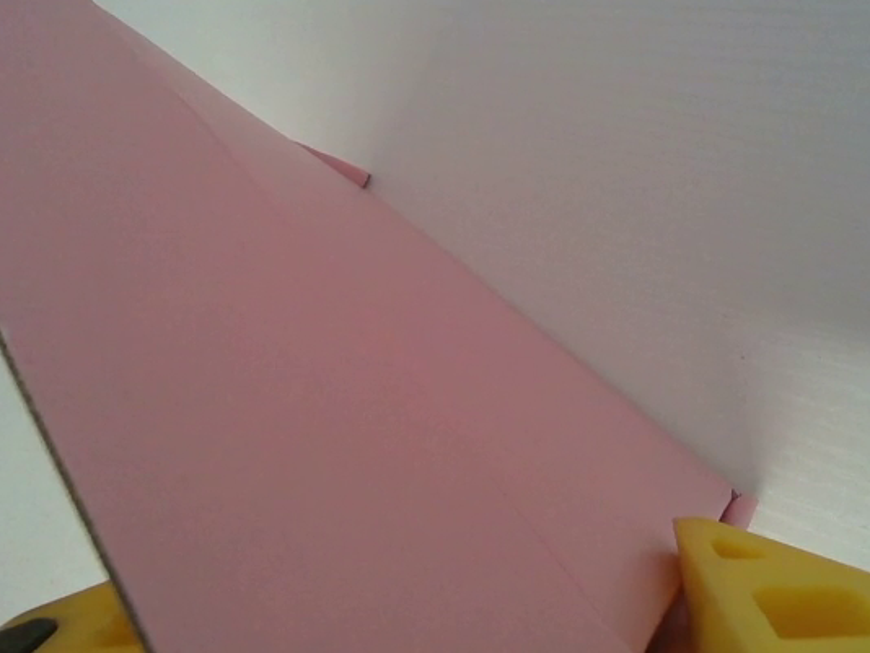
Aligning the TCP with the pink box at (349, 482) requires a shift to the left.
